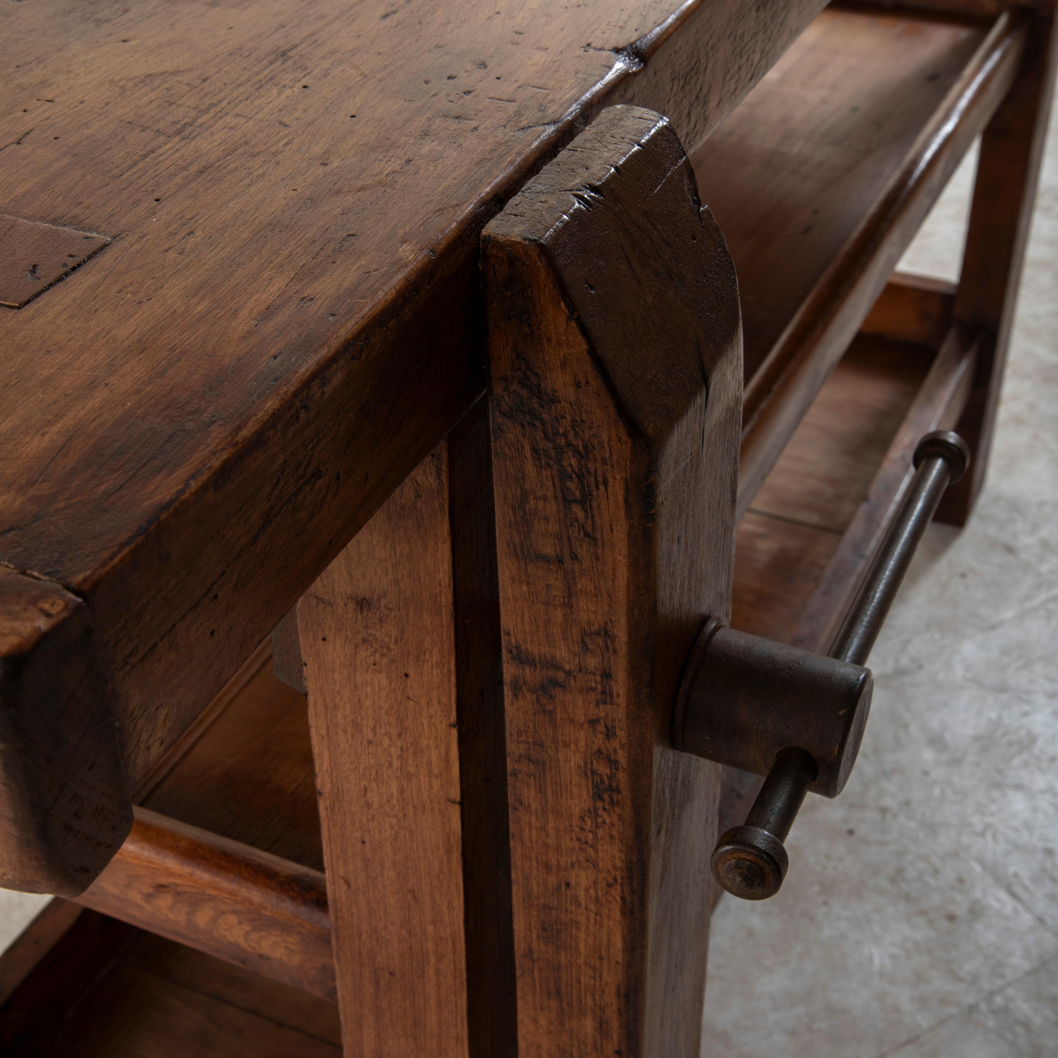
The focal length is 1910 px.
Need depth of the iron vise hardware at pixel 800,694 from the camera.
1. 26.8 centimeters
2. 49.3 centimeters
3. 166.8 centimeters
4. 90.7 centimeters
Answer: 4.
